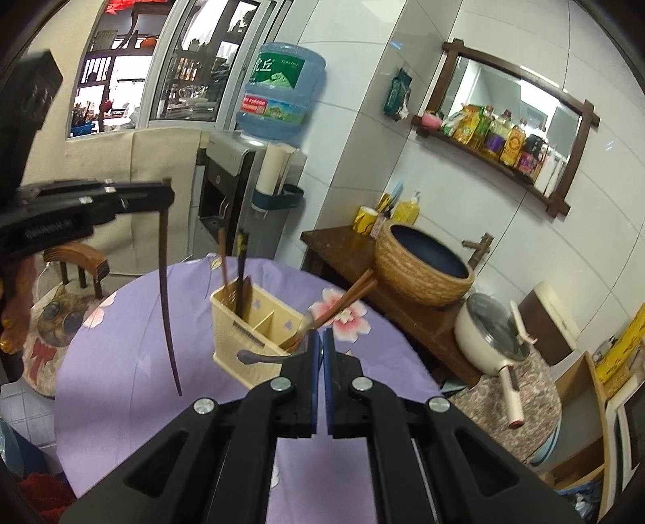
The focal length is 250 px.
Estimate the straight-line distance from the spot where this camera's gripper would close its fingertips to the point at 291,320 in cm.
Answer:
23.0

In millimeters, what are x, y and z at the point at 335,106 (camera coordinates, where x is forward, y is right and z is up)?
(758, 50, 611)

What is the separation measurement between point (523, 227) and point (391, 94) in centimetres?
73.4

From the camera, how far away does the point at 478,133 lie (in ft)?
2.326

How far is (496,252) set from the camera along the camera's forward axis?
0.846 m

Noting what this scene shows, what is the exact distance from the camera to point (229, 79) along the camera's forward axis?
75.7cm

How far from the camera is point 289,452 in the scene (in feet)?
0.995

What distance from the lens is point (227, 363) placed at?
382 mm

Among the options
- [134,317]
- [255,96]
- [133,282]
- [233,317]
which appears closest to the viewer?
[233,317]

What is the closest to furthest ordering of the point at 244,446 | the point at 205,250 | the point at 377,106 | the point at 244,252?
the point at 244,446 < the point at 244,252 < the point at 377,106 < the point at 205,250

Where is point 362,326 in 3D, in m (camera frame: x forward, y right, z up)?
(0.599, 0.099, -0.132)

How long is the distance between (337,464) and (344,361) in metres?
0.335

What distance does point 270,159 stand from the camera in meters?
0.718

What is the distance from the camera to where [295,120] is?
0.780 m

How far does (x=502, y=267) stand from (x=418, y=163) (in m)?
0.599

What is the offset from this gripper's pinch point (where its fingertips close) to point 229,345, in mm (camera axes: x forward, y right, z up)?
(215, -141, -72)

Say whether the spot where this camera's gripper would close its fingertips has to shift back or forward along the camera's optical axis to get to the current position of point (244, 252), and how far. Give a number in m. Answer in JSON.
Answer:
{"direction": "forward", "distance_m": 0.205}

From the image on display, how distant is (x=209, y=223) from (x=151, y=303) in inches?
27.43

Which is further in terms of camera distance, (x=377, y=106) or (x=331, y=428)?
(x=377, y=106)

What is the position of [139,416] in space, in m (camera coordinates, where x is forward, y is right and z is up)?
(0.250, -0.279, -0.219)

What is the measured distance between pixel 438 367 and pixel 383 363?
0.293 meters

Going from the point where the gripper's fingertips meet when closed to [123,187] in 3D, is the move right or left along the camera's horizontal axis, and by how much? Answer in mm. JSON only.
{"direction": "left", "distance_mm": 124}

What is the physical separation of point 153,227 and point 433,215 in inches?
50.22

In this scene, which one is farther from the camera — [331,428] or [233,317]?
[233,317]

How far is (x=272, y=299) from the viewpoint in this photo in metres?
0.355

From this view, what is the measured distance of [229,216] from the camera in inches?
33.56
